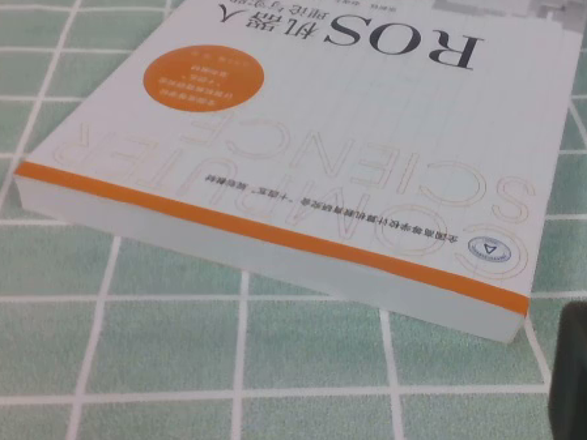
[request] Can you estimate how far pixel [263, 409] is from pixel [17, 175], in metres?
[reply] 0.134 metres.
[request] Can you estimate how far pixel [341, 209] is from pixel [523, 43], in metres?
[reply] 0.149 metres.
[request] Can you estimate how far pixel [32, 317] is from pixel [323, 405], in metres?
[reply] 0.106 metres.
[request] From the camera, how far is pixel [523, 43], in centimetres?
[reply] 37.2 centimetres.
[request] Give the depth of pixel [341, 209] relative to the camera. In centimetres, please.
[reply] 28.8 centimetres.
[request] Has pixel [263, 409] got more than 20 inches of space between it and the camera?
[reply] Nope.
